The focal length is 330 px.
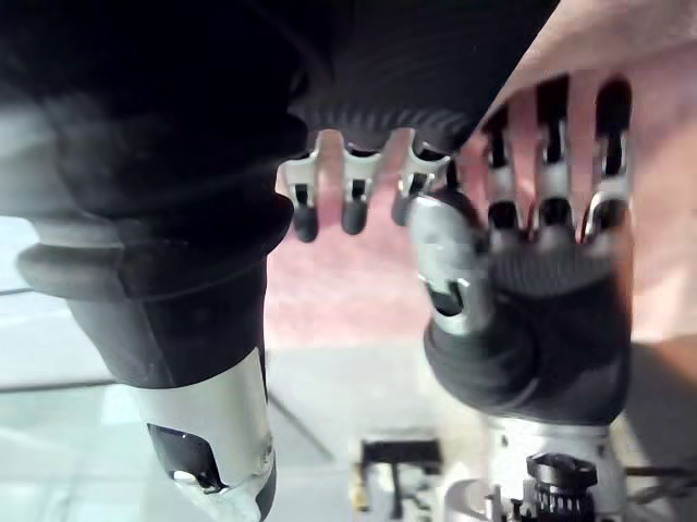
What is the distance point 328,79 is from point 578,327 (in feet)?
0.666

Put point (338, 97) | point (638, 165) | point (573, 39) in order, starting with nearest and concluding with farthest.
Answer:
point (338, 97) < point (573, 39) < point (638, 165)

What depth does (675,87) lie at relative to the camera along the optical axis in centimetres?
18.7

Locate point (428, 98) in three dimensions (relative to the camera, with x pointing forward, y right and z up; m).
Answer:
(0.074, 0.020, 0.039)

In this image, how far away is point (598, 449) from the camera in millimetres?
198

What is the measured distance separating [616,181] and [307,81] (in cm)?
20.0

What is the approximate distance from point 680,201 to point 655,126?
83 mm

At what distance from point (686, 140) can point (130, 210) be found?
12.32 inches

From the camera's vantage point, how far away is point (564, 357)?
0.192 metres

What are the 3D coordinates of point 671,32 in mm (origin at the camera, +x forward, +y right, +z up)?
(167, 177, 129)

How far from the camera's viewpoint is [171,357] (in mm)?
61

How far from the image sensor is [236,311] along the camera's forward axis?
0.064 meters

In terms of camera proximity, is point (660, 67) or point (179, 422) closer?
point (179, 422)

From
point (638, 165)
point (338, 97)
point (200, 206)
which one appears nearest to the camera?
point (200, 206)

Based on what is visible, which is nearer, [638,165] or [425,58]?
[425,58]

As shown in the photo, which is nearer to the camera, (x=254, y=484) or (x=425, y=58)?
(x=425, y=58)

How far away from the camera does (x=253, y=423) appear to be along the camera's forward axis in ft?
0.265

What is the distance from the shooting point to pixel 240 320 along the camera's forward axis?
0.065 m

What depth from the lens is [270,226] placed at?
0.061 m

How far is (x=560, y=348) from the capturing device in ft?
0.630

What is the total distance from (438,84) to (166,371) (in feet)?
0.261

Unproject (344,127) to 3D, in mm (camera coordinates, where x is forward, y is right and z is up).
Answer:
(86, 1, 38)

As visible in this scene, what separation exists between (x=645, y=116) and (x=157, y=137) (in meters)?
0.272
